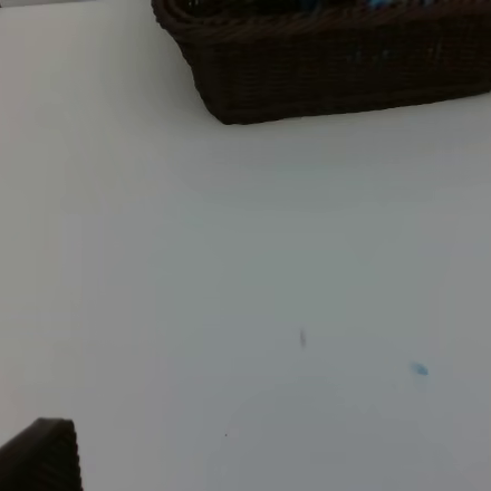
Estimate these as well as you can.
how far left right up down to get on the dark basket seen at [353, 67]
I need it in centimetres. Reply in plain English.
For the TCP to aim directly at the dark basket seen at [353, 67], the required in-plane correction is 5.4 cm to the right and 1.7 cm up.
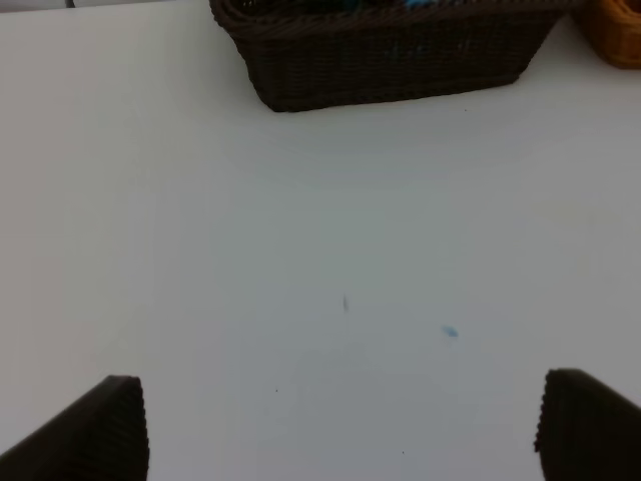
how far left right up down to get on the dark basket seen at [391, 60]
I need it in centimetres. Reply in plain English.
For the TCP to aim directly at the dark basket seen at [391, 60], the required in-plane correction is 5.4 cm to the right and 1.7 cm up.
